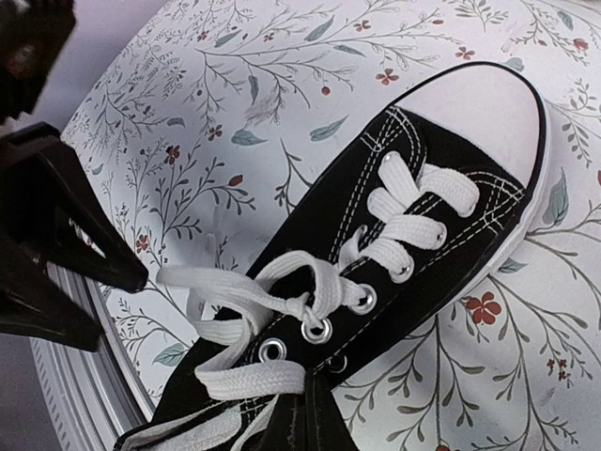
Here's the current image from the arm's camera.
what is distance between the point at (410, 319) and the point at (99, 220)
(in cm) Approximately 13.5 cm
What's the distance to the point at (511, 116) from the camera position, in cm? Approximately 10.3 cm
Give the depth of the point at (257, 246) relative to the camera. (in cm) Approximately 18.4 cm
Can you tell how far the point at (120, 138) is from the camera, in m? Approximately 0.306 m
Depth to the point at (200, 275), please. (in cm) Approximately 11.6 cm
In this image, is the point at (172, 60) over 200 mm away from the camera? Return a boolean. True
